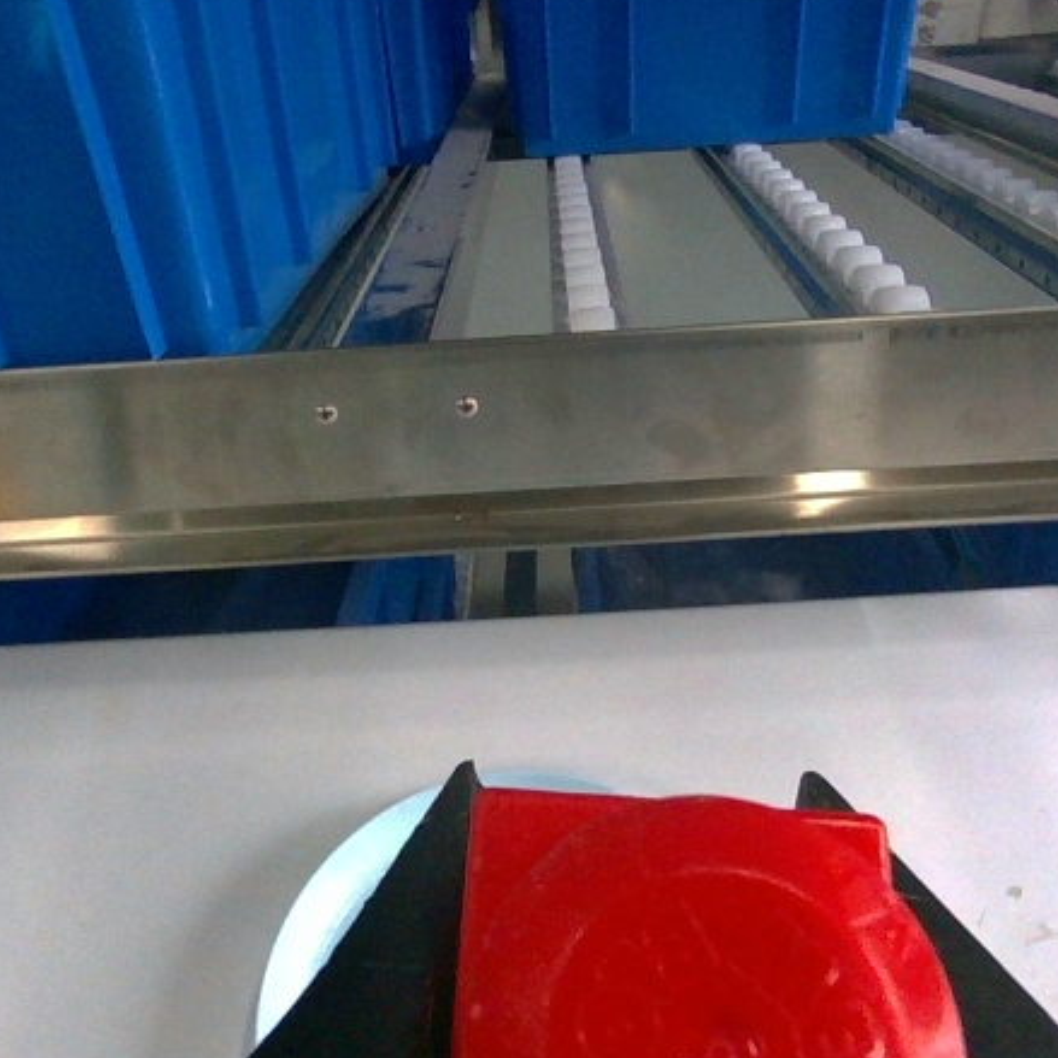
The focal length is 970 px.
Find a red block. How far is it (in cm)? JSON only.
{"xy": [688, 970], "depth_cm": 6.1}
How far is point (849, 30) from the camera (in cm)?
75.0
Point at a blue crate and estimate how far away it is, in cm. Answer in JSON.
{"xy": [618, 66], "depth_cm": 75.7}
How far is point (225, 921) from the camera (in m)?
0.388
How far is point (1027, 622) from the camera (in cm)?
49.2
